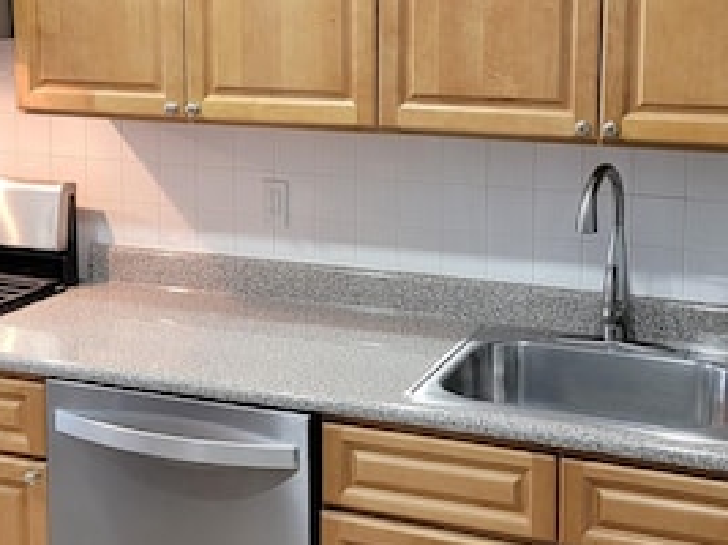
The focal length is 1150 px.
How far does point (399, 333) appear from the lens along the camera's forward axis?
8.54 ft

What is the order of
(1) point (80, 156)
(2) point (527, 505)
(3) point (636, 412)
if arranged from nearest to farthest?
(2) point (527, 505), (3) point (636, 412), (1) point (80, 156)

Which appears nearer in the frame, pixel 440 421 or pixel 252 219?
pixel 440 421

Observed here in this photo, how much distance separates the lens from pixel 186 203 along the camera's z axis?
291 centimetres

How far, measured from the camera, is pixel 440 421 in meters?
2.13

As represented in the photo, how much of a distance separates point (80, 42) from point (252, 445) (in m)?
0.99

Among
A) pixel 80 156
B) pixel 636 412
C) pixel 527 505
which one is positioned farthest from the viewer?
pixel 80 156

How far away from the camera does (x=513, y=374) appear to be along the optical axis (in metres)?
2.58

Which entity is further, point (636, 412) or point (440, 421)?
point (636, 412)

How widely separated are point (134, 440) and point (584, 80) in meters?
1.12

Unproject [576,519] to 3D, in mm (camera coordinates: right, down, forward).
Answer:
(368, 422, 2092)

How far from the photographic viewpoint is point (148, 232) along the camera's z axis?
9.74 ft

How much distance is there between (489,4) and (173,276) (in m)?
1.16

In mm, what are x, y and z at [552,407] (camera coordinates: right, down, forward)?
(404, 285, 2559)

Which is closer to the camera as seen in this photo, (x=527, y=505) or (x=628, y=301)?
(x=527, y=505)

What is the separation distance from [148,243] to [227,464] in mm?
892

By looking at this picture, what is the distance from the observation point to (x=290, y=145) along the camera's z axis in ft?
9.12

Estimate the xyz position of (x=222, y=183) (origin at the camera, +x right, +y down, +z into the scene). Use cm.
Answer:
(-35, -22, 287)

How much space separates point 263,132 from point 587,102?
2.96 ft

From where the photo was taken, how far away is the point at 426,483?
2178 millimetres

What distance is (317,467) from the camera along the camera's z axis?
88.4 inches

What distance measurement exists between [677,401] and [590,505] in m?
0.49

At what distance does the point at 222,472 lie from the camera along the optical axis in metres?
2.29
